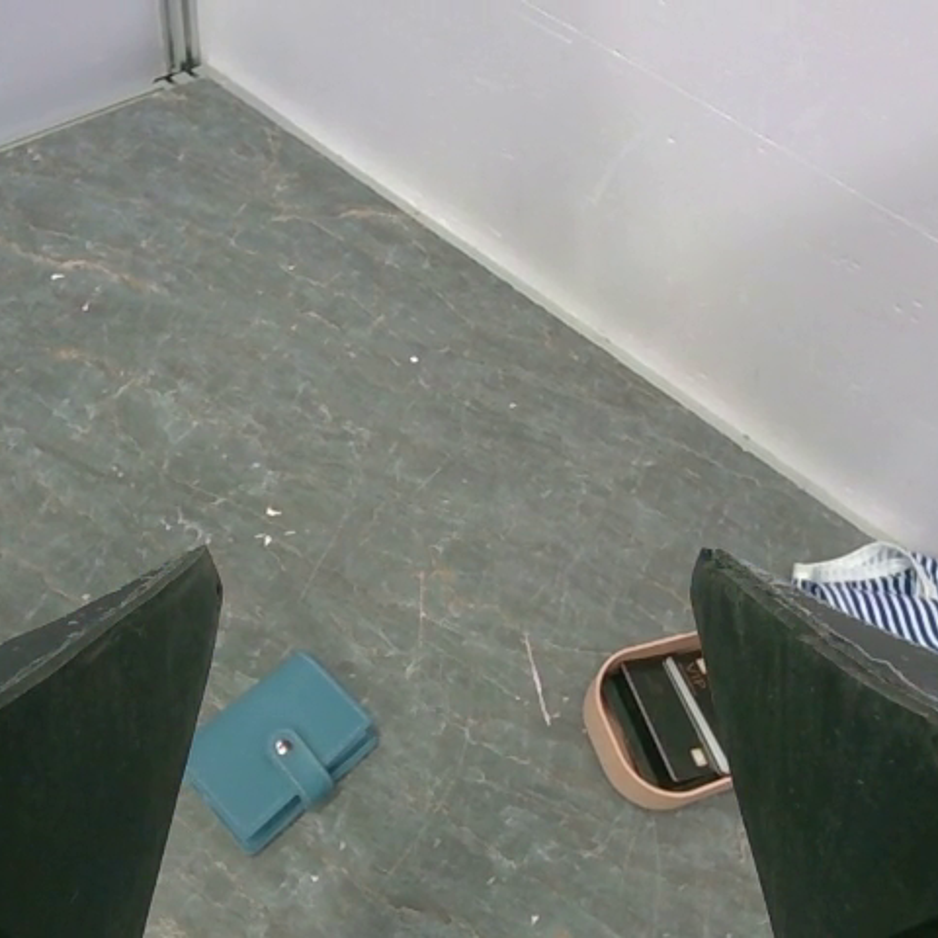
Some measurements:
If every pixel's y were replaced by height minus y, which side would the wallet land on, right or left? left
To move the wallet farther from the frame's centre, would a left or right pan of the camera help? right
